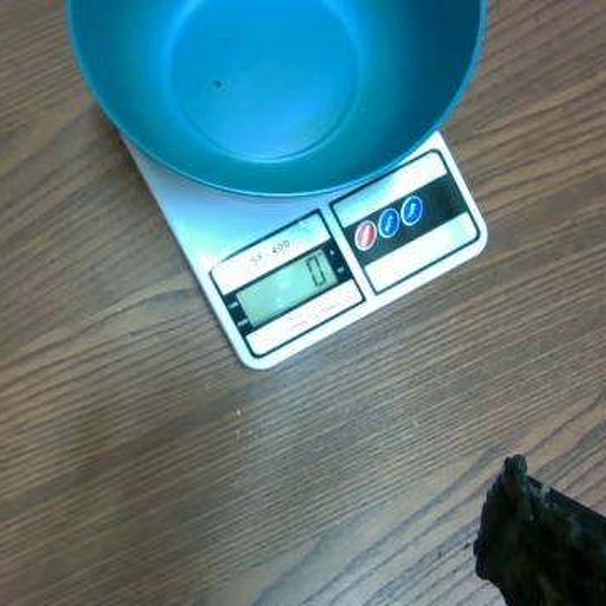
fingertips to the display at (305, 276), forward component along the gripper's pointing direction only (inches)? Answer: 7.7 inches
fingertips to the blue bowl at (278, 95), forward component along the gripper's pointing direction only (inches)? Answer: 8.8 inches
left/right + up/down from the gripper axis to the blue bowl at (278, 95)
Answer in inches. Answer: 0.9 inches right / 1.8 inches up
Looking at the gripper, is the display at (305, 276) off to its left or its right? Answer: right
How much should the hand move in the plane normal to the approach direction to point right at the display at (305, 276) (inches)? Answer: 1.5 inches right / 1.7 inches down
